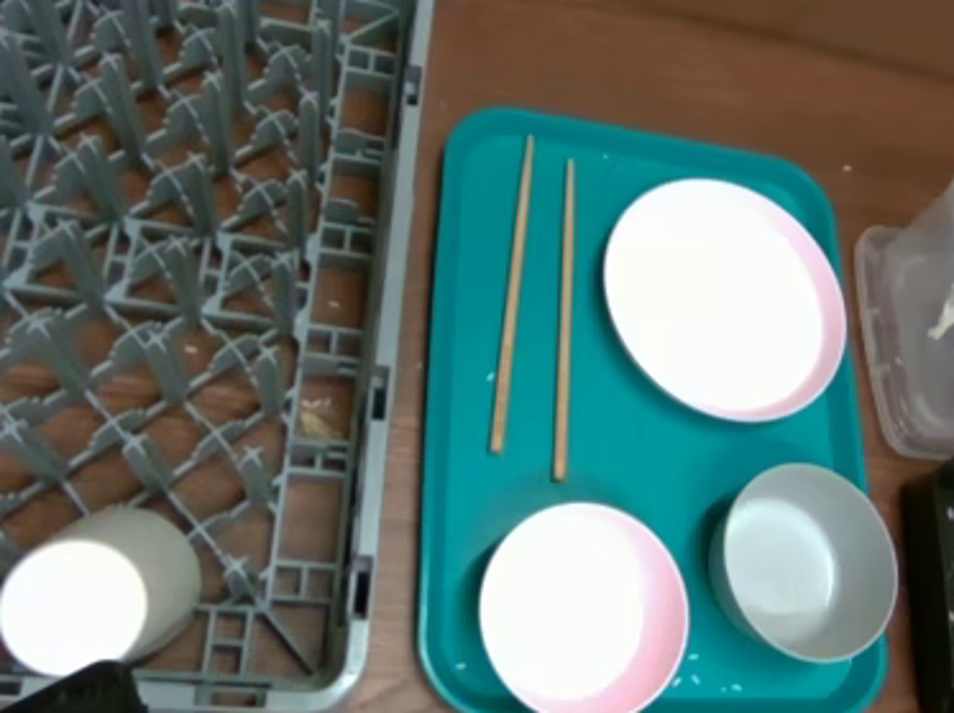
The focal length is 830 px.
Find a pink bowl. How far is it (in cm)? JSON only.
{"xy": [584, 604], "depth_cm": 47.9}
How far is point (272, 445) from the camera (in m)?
0.478
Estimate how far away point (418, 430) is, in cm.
51.3
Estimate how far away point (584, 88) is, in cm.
63.4
